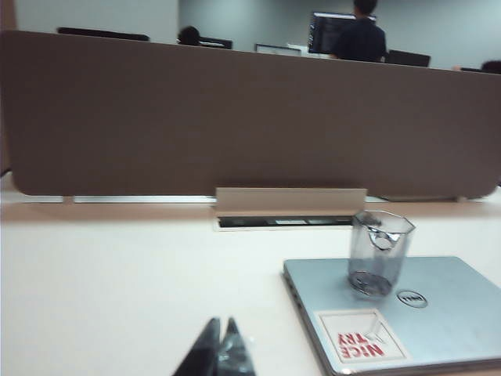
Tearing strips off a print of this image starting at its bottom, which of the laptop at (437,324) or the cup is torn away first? the laptop
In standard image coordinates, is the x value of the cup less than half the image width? no
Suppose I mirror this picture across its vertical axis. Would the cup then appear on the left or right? left
